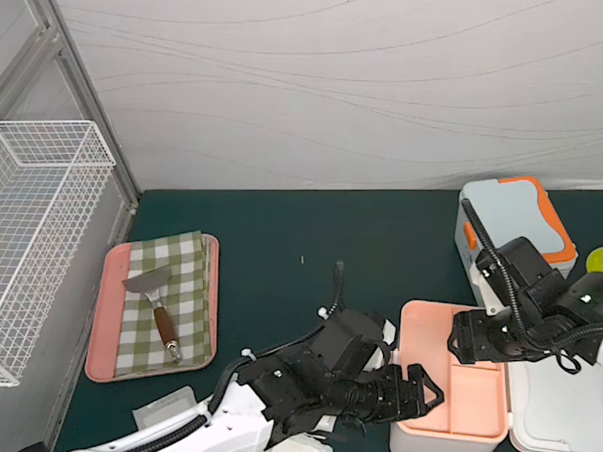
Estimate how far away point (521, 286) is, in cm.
60.9
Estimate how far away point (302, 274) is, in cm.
110.8
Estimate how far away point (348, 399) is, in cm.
65.3
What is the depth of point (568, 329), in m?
0.539
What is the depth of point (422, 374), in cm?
71.4
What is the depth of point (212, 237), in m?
1.140
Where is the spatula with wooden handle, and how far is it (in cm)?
(157, 278), 108.2 cm
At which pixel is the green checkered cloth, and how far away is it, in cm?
(186, 297), 105.0 cm
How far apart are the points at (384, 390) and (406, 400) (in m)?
0.030
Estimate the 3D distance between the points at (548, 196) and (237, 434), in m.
0.746
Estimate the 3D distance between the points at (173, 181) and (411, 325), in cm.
68.1
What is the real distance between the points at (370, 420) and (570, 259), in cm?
45.7
